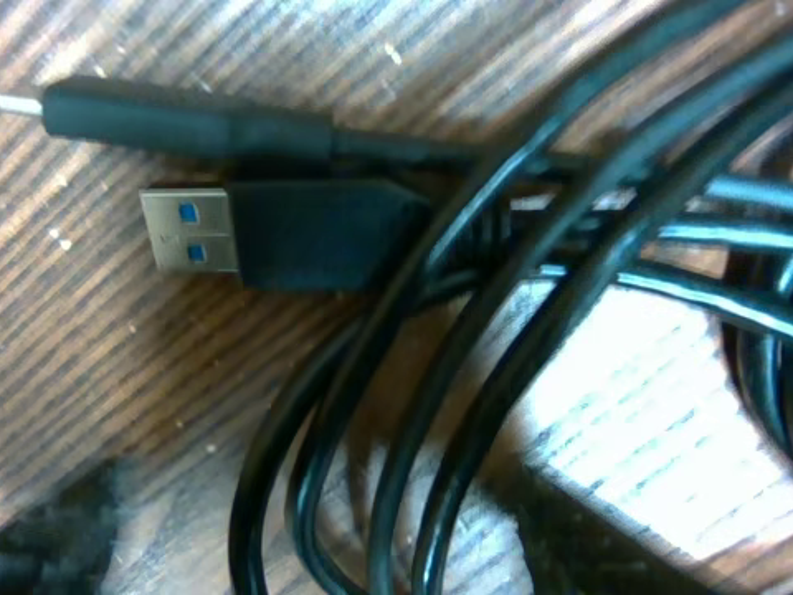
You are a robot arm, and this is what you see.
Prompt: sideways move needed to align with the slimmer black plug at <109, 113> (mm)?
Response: Something like 25 millimeters left.

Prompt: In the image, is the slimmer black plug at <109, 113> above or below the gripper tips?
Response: The slimmer black plug at <109, 113> appears above the gripper tips in the image.

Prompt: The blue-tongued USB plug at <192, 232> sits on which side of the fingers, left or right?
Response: Should be left.

